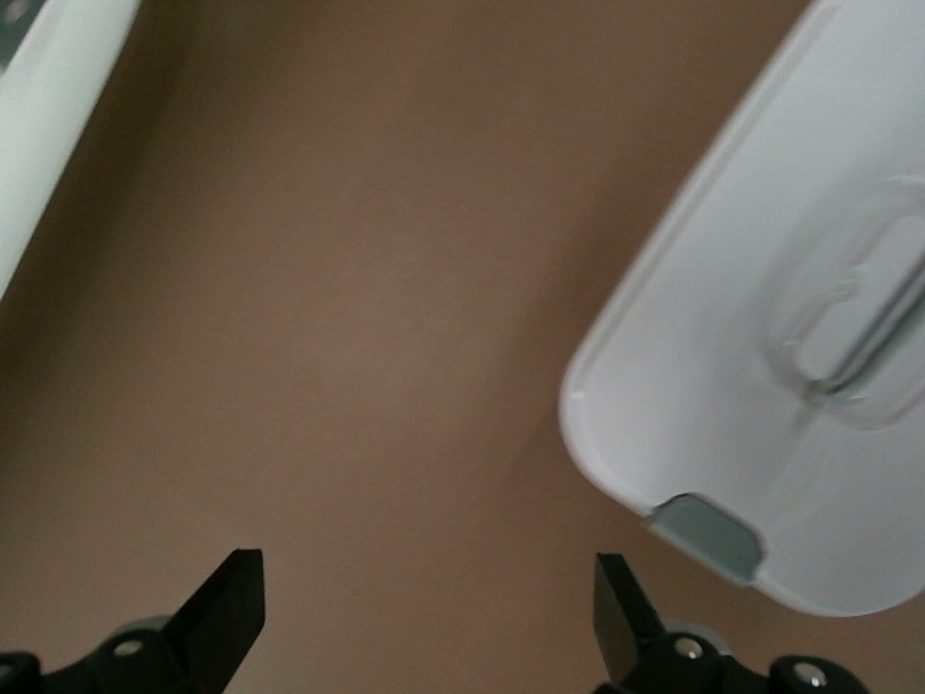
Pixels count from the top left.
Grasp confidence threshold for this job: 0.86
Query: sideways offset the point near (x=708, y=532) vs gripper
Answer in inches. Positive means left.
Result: -5.8
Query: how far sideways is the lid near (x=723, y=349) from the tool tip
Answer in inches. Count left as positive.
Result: -5.8
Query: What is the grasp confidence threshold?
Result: 0.86
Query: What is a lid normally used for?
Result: Covering a container
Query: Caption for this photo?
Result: A white lid with a handle lies on a brown surface in front of a black two-fingered gripper.
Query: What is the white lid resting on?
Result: A plain brown surface
